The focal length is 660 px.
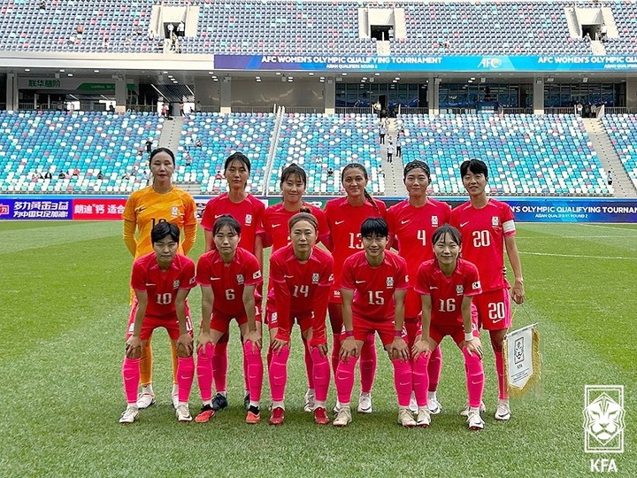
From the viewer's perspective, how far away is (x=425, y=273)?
4.21 metres

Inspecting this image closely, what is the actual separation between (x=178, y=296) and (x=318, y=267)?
0.94 m

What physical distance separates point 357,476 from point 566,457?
1202mm

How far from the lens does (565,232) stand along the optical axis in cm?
2089

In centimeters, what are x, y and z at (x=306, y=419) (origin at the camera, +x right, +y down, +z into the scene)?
(-8, 118, 434)

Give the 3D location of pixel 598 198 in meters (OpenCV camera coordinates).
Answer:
(10.66, -1.53, 25.23)

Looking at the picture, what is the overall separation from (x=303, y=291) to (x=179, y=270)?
83 cm

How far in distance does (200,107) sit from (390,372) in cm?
3182

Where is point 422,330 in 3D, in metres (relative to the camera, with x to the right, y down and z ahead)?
(0.67, 0.59, 4.25)

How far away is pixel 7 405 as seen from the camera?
4551 mm

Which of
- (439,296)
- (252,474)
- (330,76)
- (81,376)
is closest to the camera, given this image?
(252,474)

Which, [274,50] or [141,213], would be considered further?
[274,50]

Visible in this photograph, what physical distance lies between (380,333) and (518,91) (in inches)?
1351

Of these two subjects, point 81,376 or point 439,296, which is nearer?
point 439,296

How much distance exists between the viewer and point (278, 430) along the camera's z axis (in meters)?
4.09

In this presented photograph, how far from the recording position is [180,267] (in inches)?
171

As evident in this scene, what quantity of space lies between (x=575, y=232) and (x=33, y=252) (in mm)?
15724

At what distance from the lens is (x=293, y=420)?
14.1 ft

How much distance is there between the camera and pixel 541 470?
3465 mm

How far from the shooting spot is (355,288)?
427cm

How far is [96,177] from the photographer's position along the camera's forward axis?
28.9m

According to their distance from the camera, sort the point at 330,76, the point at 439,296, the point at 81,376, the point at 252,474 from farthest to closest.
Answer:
the point at 330,76 → the point at 81,376 → the point at 439,296 → the point at 252,474
